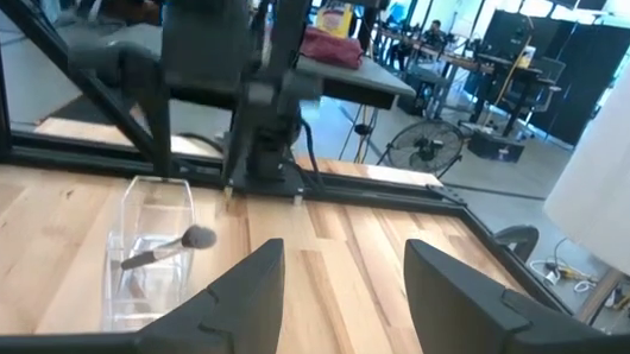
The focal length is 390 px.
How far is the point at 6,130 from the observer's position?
1.660 ft

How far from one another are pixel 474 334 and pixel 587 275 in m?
3.024

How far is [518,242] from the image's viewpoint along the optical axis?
25.27 inches

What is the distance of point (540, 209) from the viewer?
325.7 cm

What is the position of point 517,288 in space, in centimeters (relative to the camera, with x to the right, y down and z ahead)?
(29.3, 16.1, 55.2)

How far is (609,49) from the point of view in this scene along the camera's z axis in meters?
4.394

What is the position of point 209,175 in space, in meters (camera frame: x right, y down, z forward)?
(-0.162, -0.002, 0.595)

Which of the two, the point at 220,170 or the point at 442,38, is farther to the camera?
the point at 442,38

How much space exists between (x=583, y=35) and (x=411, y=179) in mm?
5010

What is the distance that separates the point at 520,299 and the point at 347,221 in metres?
0.538

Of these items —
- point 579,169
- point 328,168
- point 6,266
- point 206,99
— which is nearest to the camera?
point 206,99

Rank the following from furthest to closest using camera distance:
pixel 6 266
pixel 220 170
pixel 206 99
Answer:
pixel 220 170 > pixel 6 266 > pixel 206 99

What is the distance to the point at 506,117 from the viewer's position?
4533mm

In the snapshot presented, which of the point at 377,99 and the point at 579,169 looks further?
the point at 377,99

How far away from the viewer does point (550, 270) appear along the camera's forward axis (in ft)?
7.999

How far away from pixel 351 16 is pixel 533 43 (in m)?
3.898

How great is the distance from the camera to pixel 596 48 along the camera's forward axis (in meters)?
4.464

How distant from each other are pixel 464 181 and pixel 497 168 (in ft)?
2.665

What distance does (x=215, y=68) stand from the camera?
0.245 meters

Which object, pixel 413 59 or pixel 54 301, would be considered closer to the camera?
pixel 54 301

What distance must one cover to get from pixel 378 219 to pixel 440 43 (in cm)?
450.6

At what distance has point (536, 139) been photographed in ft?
16.723

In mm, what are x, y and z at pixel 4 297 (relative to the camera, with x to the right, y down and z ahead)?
(-278, 108, 337)
